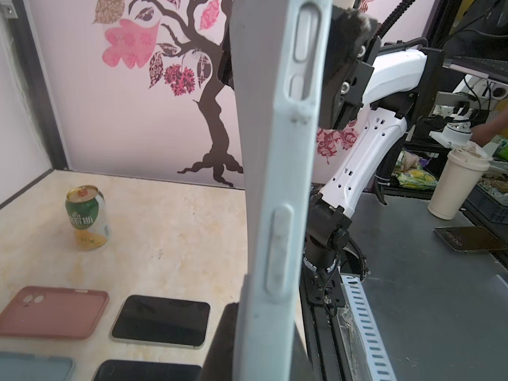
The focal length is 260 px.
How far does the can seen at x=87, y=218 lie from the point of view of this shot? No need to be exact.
50 cm
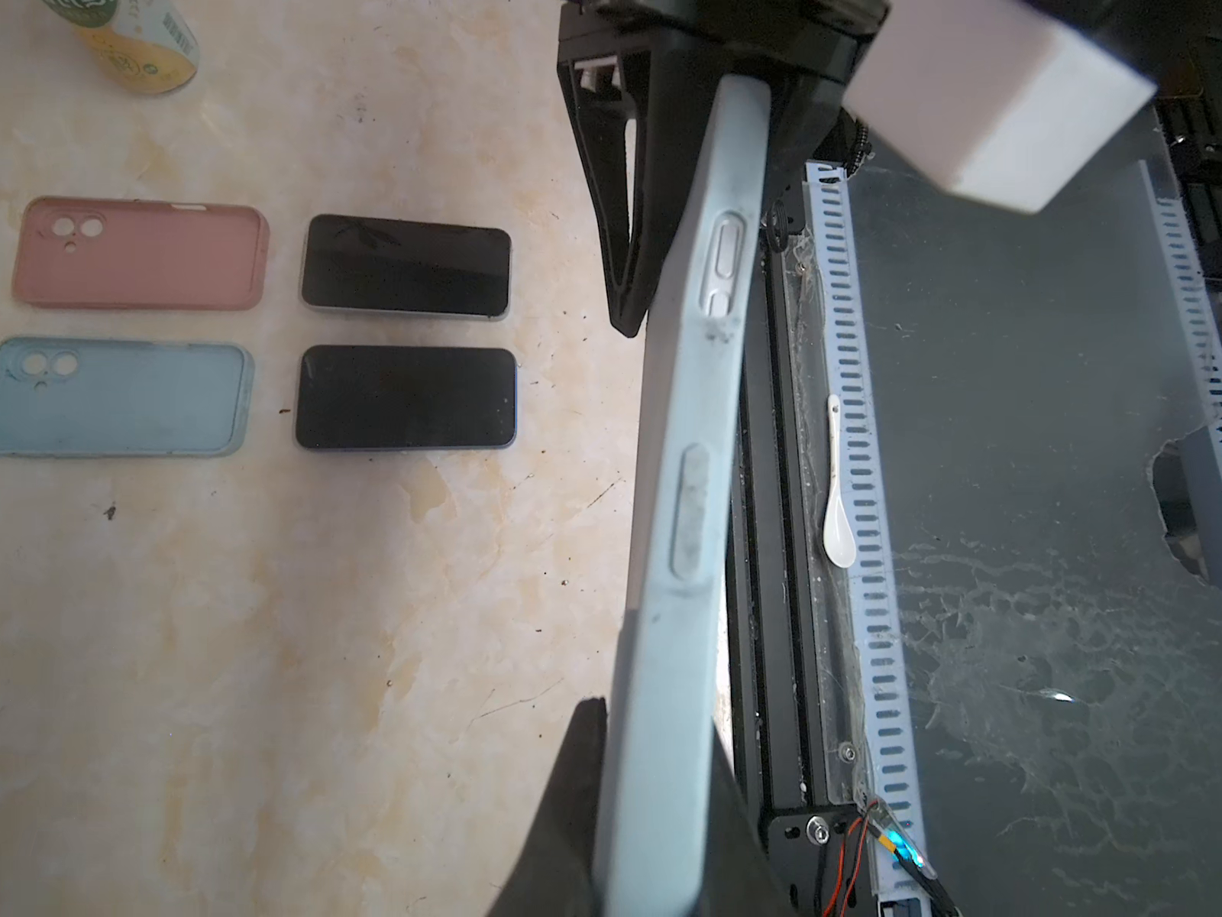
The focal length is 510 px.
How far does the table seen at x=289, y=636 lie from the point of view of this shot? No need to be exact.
33 cm
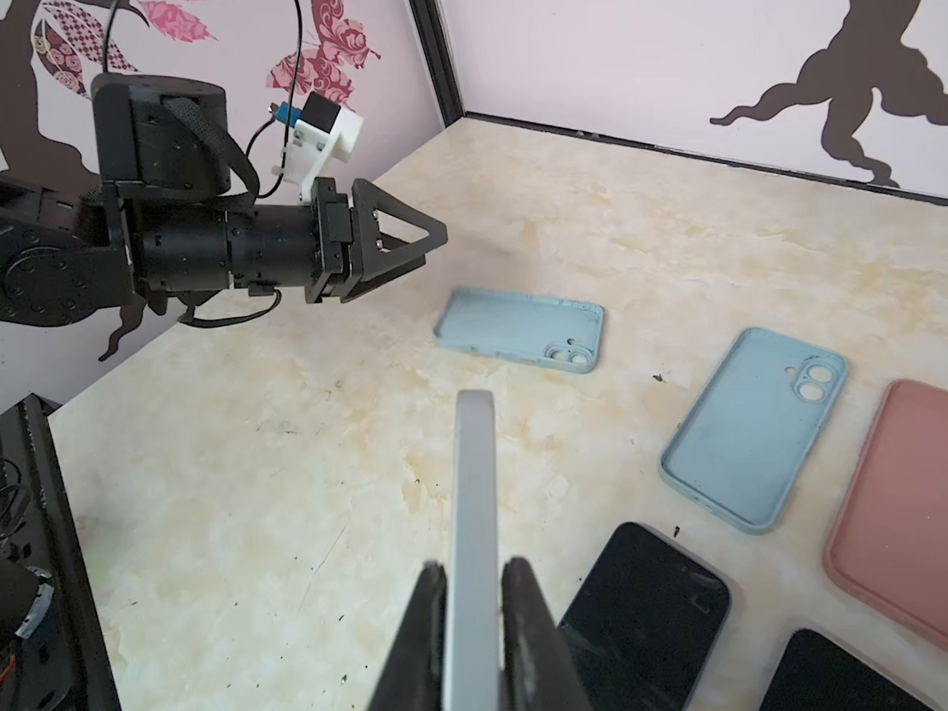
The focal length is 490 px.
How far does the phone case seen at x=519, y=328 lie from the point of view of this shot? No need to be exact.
47 cm
